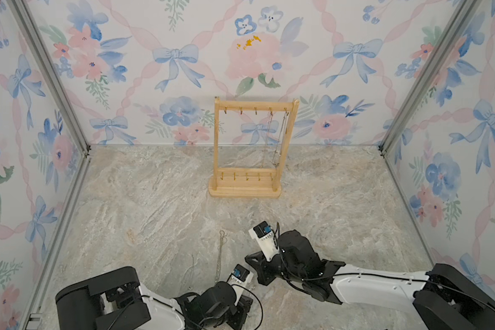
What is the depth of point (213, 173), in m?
1.022
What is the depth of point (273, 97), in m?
1.093
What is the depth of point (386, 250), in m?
0.962
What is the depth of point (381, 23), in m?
0.902
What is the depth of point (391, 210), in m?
1.057
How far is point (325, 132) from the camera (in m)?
1.229
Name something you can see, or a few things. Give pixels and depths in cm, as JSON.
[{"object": "wooden jewelry display stand", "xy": [227, 182], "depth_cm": 111.3}, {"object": "silver cross pendant necklace", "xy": [268, 130], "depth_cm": 124.3}]
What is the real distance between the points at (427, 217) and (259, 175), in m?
0.571
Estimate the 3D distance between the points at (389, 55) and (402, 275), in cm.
74.3
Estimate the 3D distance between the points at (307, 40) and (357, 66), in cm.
19.8
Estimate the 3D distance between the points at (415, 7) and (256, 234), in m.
0.767
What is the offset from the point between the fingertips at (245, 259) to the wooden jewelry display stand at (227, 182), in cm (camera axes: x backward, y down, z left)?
-24.0, -21.2, 4.4
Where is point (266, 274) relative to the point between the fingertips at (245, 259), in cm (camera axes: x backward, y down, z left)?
9.8, 1.3, -4.2
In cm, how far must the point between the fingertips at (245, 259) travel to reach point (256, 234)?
11.9
